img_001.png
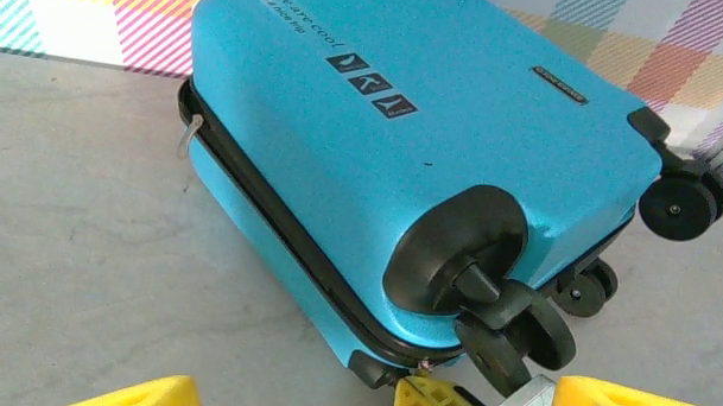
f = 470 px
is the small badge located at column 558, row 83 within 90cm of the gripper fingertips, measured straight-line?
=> yep
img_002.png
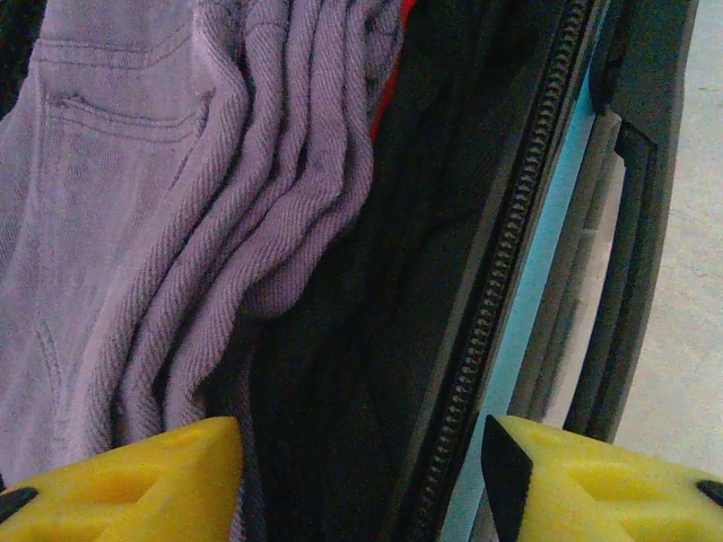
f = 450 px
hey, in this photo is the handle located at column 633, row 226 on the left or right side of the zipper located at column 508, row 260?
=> right
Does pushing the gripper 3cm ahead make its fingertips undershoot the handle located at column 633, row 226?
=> nope
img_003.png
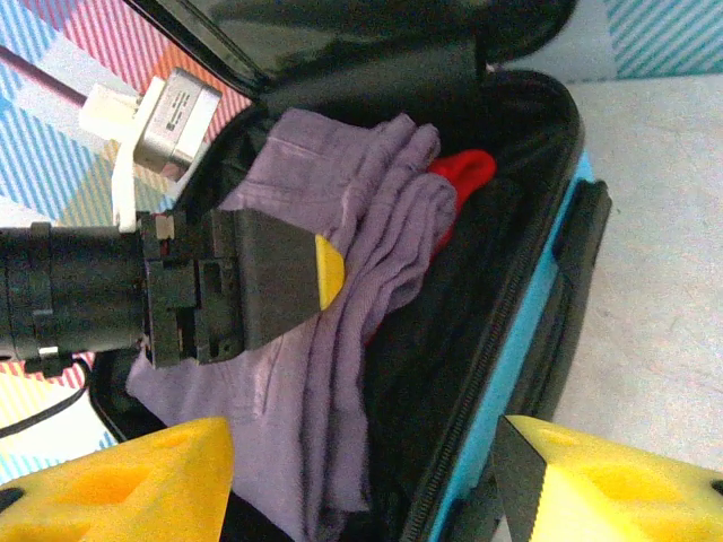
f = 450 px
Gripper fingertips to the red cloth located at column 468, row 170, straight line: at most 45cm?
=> yep
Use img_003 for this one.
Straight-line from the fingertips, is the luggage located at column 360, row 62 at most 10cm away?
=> nope
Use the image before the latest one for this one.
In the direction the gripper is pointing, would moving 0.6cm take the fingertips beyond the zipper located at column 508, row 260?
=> nope
